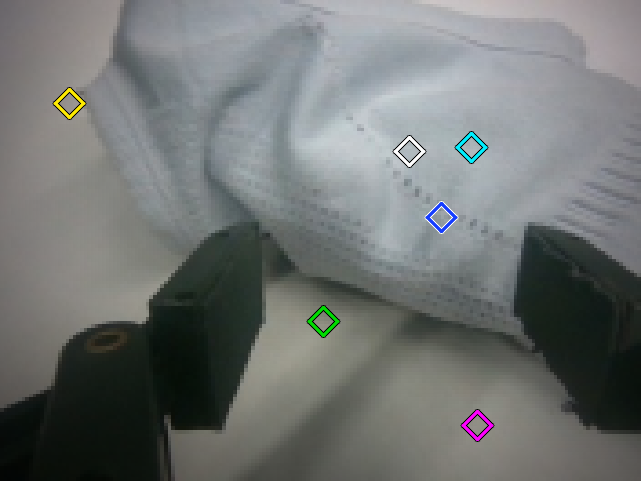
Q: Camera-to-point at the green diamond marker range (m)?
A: 0.162
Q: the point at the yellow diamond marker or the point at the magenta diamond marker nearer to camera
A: point at the magenta diamond marker
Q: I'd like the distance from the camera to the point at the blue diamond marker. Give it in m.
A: 0.118
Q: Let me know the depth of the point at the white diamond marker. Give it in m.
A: 0.118
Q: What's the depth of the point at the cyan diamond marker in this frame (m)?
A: 0.124
